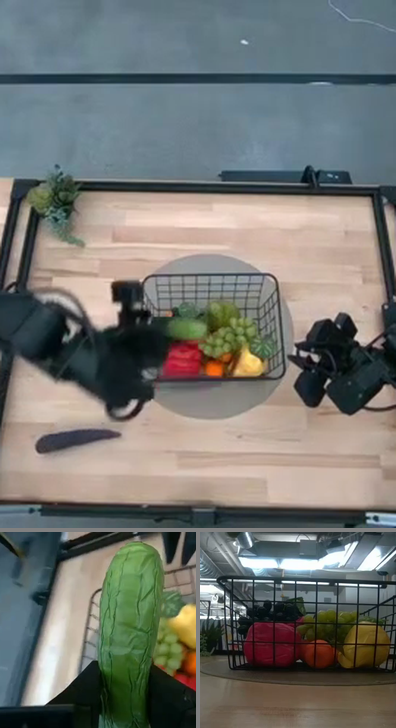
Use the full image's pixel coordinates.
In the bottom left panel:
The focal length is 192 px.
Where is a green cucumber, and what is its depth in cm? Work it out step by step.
Pixel: (129, 621)
Edges: (98, 641), (154, 646)
Size in the image = sqrt((154 - 98)**2 + (646 - 641)**2) = 56 px
Physical size ~ 2.5 cm
Depth = focal length * physical size / size in the image = 192 * 2.5 / 56 = 8.6 cm
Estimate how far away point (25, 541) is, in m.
3.633
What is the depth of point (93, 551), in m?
0.736
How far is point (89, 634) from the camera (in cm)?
56.0
